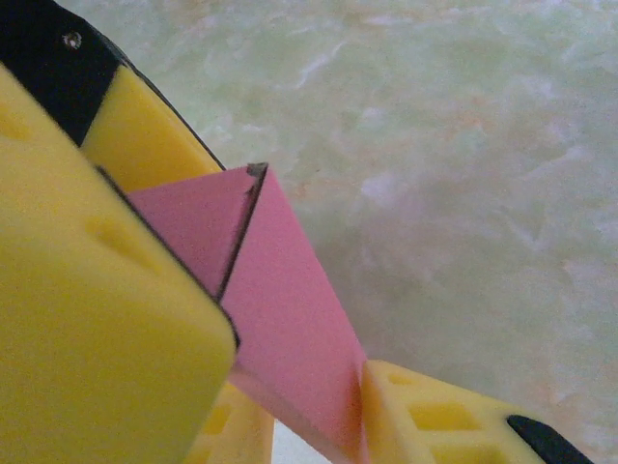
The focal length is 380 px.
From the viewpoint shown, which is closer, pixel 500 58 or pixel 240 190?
pixel 240 190

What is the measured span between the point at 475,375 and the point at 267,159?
0.491ft

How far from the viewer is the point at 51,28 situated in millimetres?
88

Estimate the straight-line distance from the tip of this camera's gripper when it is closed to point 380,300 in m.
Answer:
0.078

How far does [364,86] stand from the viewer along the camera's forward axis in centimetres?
21.4

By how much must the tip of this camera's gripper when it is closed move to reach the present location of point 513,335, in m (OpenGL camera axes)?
(0.075, -0.003, -0.050)

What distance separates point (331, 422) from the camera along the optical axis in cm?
7.7

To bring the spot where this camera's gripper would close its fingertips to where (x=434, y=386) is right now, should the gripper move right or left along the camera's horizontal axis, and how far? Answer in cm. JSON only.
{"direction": "right", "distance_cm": 2.3}

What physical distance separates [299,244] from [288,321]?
0.015 meters

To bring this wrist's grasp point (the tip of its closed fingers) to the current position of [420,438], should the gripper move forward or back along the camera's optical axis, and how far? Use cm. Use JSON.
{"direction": "back", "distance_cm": 3.5}

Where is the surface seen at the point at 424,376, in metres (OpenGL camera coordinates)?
(0.024, -0.031, -0.080)

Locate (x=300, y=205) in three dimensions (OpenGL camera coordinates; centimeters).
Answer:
(-0.6, 1.4, -19.7)

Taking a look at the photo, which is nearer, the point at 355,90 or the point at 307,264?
the point at 307,264

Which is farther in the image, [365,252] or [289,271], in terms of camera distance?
[365,252]

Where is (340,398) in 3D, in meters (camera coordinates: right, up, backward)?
(0.006, -0.036, -0.082)

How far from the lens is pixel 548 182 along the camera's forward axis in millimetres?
160

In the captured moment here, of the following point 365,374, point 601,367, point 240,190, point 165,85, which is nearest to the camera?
point 240,190

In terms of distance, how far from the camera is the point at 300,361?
6.7cm

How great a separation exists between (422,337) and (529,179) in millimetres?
84

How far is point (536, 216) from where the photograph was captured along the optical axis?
0.514ft

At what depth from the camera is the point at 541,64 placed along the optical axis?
0.183 meters

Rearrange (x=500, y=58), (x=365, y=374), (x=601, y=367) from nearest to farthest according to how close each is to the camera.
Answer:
(x=365, y=374) < (x=601, y=367) < (x=500, y=58)

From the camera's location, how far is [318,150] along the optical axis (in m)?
0.207

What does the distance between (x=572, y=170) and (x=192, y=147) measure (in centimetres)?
15.6

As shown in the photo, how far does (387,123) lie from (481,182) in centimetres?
5.9

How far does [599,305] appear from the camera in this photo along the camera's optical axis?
0.451 ft

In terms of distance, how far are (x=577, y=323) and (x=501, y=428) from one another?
0.339 feet
